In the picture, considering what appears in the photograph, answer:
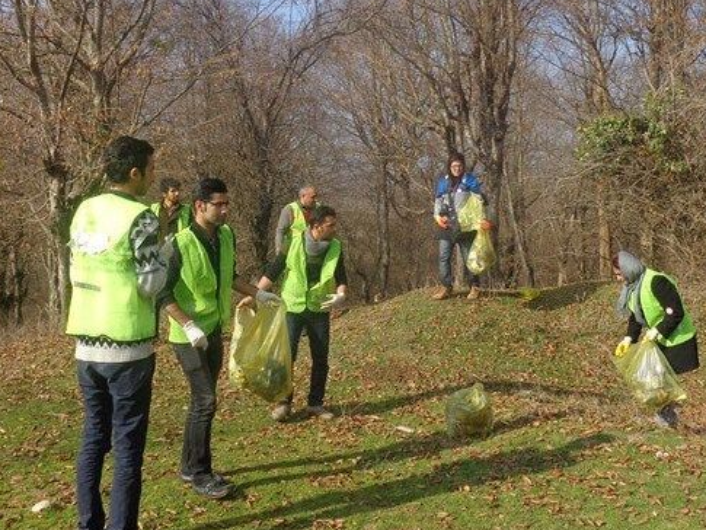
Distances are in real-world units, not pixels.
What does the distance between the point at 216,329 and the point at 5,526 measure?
5.51 feet

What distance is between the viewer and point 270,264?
634 centimetres

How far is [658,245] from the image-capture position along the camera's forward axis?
15.4 meters

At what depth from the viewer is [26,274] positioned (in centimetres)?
2768

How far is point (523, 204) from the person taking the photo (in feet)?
84.4

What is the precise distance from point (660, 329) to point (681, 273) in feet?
29.7

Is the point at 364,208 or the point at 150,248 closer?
the point at 150,248

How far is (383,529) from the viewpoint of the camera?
13.8ft

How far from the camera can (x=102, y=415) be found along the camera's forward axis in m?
3.75

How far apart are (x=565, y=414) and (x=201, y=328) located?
337 cm

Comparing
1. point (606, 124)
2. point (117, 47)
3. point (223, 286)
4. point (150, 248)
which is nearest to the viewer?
point (150, 248)

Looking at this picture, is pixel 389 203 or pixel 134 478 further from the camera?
pixel 389 203

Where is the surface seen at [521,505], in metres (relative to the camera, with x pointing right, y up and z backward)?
(0.99, -1.42, -4.52)

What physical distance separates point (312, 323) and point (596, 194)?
35.9ft

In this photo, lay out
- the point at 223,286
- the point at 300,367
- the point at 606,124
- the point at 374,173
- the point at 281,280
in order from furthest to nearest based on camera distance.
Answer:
1. the point at 374,173
2. the point at 606,124
3. the point at 300,367
4. the point at 281,280
5. the point at 223,286

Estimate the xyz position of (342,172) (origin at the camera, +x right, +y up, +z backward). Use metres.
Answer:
(-0.40, 3.55, -29.21)

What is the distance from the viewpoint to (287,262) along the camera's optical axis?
6323 millimetres

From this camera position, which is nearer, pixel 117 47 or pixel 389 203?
pixel 117 47

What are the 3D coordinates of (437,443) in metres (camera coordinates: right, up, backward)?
(0.64, -1.37, -5.86)

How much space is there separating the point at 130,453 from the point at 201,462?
110 cm

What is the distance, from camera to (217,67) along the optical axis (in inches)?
540

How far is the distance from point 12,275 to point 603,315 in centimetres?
2041

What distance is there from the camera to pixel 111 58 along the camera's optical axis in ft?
36.5
